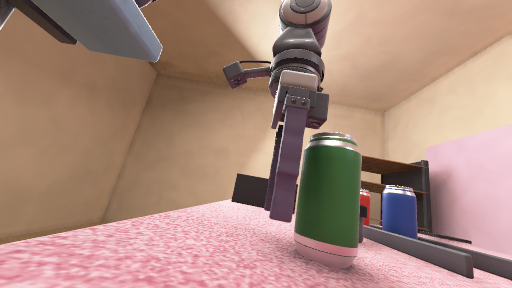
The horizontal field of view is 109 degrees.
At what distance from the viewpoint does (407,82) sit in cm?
243.9

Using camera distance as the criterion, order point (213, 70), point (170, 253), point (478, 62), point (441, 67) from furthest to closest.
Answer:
point (213, 70)
point (441, 67)
point (478, 62)
point (170, 253)

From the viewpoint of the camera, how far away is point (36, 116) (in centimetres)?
174.5

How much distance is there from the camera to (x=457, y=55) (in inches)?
76.29

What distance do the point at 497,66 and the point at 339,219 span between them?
107.51 inches

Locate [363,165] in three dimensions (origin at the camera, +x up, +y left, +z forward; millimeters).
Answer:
(-262, -1309, 2267)

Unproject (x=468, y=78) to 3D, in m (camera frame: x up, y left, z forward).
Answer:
(0.678, -2.201, 1.928)

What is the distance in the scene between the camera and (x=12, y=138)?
1.607 metres

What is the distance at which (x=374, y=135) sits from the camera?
311.5 cm

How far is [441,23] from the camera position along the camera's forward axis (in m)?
1.668

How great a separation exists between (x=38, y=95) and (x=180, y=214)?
2.477 meters

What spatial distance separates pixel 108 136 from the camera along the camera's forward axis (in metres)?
2.589

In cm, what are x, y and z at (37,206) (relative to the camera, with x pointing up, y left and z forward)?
(-63.4, 221.6, 188.8)

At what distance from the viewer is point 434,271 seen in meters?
0.215

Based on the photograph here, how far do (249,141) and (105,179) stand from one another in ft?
7.096

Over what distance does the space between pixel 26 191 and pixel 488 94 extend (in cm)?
443.4

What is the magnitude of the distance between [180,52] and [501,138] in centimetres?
357.6

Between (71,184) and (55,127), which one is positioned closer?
(55,127)

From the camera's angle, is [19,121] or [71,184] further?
[71,184]

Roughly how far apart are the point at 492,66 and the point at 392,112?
1305 millimetres

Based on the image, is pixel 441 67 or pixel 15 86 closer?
pixel 15 86

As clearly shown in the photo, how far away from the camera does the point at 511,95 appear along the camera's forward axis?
1556 mm

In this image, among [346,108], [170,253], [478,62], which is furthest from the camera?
[346,108]
